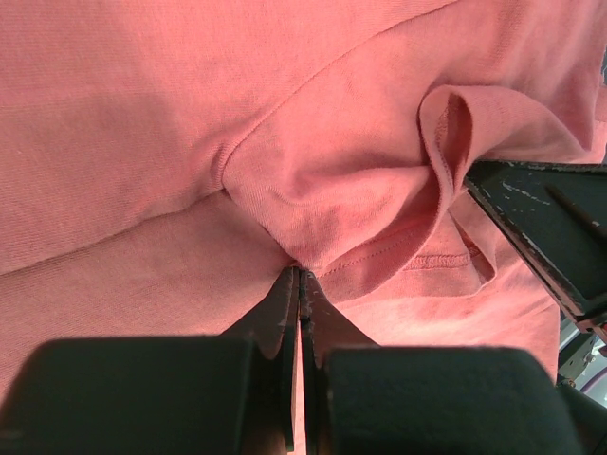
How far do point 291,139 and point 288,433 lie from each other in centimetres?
8.7

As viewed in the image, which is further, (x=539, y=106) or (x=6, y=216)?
(x=539, y=106)

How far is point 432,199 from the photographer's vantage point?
16.2 cm

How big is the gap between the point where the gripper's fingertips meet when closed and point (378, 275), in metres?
0.04

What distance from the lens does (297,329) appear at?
3.57 inches

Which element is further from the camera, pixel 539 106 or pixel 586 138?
pixel 586 138

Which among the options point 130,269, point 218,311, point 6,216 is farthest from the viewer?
point 218,311

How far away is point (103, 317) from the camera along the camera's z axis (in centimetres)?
11.9

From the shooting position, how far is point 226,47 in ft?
0.34

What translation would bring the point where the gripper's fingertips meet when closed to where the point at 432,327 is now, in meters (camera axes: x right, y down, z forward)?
(0.079, 0.039, 0.072)

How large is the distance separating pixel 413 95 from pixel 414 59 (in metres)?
0.01

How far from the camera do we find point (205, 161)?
11.2cm

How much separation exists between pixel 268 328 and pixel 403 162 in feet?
0.32

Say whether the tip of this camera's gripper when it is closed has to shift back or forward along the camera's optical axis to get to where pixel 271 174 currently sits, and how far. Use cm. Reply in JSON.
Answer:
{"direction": "back", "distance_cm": 3.1}

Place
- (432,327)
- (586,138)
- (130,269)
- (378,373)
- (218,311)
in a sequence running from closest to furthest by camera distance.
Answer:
(378,373), (130,269), (218,311), (586,138), (432,327)

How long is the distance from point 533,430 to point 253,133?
0.10 m

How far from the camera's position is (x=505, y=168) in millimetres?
164

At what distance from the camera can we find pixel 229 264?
0.442 ft

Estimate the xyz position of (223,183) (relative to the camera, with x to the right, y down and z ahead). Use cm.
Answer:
(-2.6, -1.5, 11.6)

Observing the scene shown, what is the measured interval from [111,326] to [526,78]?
0.20 meters

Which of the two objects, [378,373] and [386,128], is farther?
[386,128]

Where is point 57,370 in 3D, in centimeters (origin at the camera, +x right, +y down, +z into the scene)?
(-2.2, 1.2, 3.2)

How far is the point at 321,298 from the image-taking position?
0.360ft

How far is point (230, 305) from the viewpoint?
0.14 m

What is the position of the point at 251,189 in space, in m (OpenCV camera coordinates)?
(-0.017, -0.013, 0.117)

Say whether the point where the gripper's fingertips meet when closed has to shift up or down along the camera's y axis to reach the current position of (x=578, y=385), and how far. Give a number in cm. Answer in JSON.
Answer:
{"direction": "down", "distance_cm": 16.9}

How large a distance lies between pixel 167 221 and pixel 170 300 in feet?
0.10
